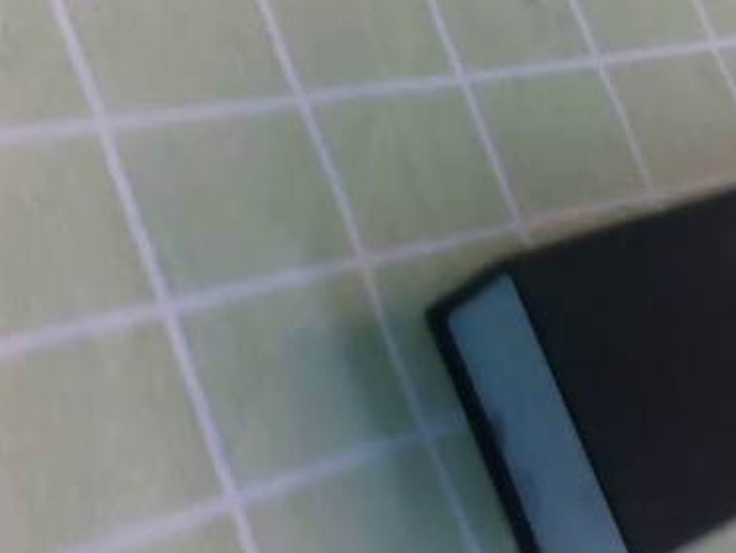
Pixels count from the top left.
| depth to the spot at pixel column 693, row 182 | 0.329 metres |
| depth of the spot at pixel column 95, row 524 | 0.229 metres |
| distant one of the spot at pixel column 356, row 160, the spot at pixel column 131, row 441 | the spot at pixel column 356, row 160 |
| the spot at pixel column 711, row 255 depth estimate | 0.270 metres |
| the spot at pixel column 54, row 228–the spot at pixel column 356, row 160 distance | 0.071 metres |
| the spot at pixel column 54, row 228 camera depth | 0.248 metres |
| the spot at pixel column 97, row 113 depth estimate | 0.258 metres |
